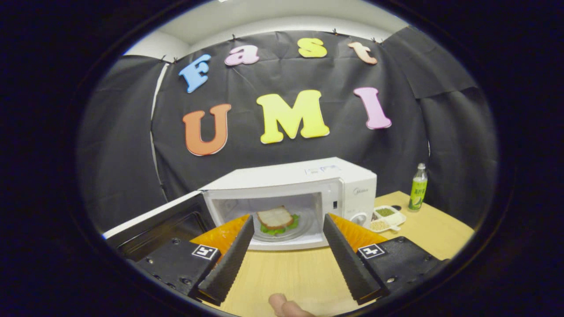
Input: What is the direct line distance between the sandwich at (275, 219) and the surface at (174, 172)? Roughly is fine. Answer in a sentence.
Output: The surface at (174, 172) lies at a distance from the sandwich at (275, 219) of about 620 mm.
Input: Compute the depth of the sandwich at (275, 219) in camera coordinates. Roughly is fine. Answer in a sentence.
Output: The camera is separated from the sandwich at (275, 219) by 448 mm.
Input: What is the depth value of the white microwave oven at (308, 185)? Roughly is fine. Answer in a sentence.
Output: The white microwave oven at (308, 185) sits 299 mm from the camera.
Input: Tell me if the surface at (390, 198) is farther away than the surface at (349, 108). (Y/N)
Output: N.
Input: What is the direct line distance between the white microwave oven at (308, 185) and the surface at (349, 108)? Roughly is fine. Answer in a sentence.
Output: The segment joining the white microwave oven at (308, 185) and the surface at (349, 108) has a length of 614 mm.
Input: For this image, determine the depth of the surface at (174, 172). Roughly is fine. Answer in a sentence.
Output: Seen from the camera, the surface at (174, 172) lies at a depth of 610 mm.
Input: quick q: the surface at (292, 114) farther from cam than the surface at (245, 188)? (Y/N)
Output: Y.
